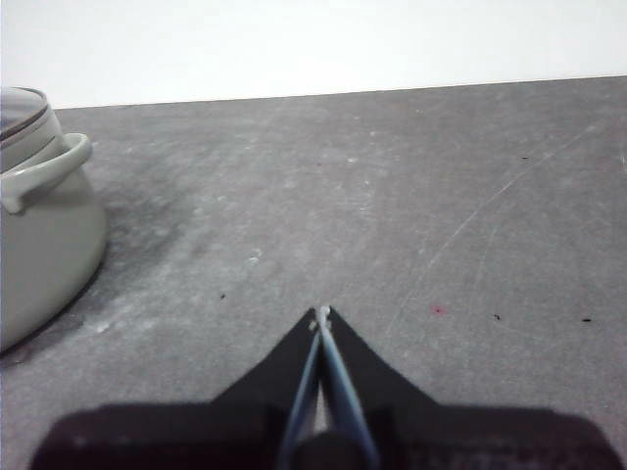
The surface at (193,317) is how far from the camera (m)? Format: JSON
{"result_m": 0.320}
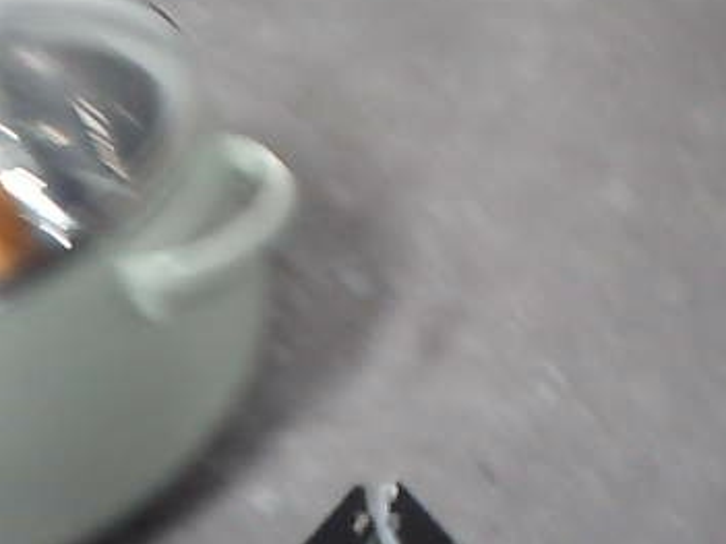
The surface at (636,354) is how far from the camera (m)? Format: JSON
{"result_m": 0.393}
